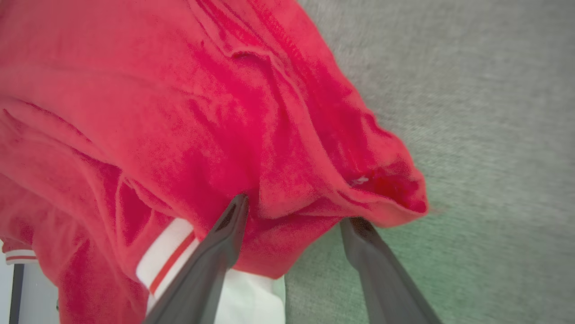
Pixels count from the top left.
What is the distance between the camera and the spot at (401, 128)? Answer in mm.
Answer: 100 millimeters
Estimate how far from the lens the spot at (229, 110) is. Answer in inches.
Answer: 4.4 inches
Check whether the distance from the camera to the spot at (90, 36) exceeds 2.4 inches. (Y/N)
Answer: Y
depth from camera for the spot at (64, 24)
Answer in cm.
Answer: 13.7 centimeters
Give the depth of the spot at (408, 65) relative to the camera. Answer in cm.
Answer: 9.9 centimeters
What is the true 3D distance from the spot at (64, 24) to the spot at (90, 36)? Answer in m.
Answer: 0.026 meters
